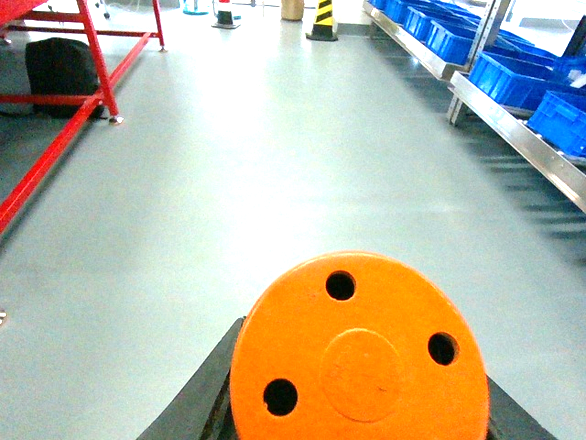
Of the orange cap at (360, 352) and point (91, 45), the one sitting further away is point (91, 45).
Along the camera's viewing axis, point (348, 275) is seven centimetres out.
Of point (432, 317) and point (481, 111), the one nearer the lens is point (432, 317).
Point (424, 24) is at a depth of two hundred sixty centimetres.
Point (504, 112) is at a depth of one hundred seventy-eight centimetres.
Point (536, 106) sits one hundred ninety centimetres from the camera.
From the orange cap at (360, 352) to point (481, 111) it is two hundred twenty centimetres.
